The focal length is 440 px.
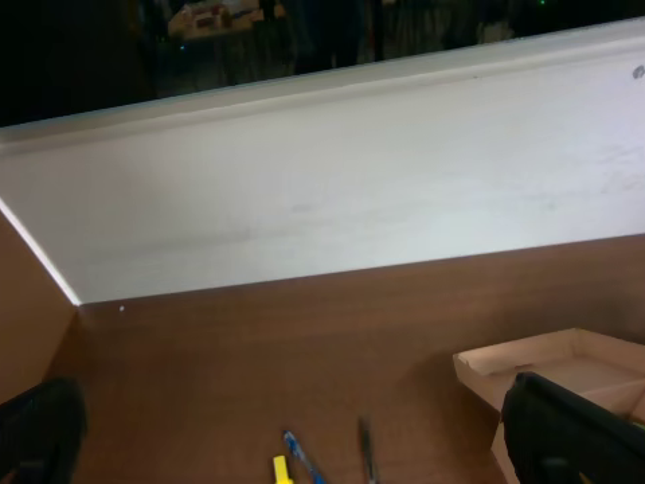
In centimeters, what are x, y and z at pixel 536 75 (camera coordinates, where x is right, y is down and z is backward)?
(31.8, -24.7, -66.0)

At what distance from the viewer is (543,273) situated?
32.48 inches

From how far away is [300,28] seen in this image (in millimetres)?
657

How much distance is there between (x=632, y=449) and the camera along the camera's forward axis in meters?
0.063

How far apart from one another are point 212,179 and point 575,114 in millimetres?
595

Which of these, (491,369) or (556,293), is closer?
(491,369)

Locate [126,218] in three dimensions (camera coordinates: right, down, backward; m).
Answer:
(-0.358, -0.043, -0.779)

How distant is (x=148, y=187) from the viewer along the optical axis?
0.741 m

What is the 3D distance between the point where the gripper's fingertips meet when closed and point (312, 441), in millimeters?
598

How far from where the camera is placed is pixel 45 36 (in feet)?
2.096

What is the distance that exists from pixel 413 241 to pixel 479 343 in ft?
0.737

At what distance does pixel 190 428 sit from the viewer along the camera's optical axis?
672mm

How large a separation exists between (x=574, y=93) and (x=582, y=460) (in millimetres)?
745

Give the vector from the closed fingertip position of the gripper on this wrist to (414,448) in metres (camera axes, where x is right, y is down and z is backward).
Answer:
(0.133, 0.254, -0.517)

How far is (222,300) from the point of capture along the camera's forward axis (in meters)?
0.871

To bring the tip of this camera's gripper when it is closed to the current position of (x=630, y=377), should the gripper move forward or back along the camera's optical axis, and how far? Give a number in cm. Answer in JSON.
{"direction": "forward", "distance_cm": 46.1}

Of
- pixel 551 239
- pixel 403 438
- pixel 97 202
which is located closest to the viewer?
pixel 403 438

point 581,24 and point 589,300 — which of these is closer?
point 581,24

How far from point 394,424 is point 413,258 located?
34.2 centimetres

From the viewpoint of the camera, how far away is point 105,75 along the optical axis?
2.219 ft

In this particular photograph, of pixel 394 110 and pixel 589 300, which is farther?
pixel 589 300

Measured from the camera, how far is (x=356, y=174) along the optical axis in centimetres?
75.0

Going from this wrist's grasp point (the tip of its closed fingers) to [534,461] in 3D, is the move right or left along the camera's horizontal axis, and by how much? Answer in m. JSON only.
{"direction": "right", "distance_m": 0.047}

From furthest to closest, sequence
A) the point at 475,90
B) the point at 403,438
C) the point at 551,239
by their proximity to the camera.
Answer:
1. the point at 551,239
2. the point at 475,90
3. the point at 403,438

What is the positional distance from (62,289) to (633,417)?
38.92 inches

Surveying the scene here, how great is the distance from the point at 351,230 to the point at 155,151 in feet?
1.224

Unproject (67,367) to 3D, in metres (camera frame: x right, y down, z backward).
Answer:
(-0.478, 0.236, -0.791)
